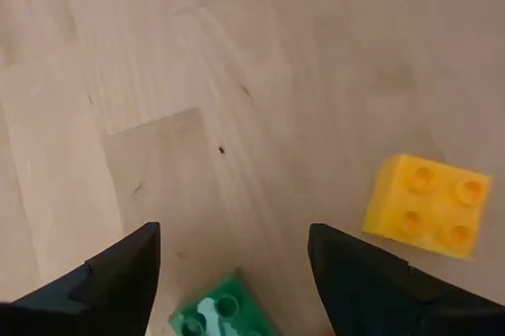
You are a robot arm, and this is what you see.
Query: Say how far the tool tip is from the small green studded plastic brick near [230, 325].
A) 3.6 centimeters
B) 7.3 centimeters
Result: A
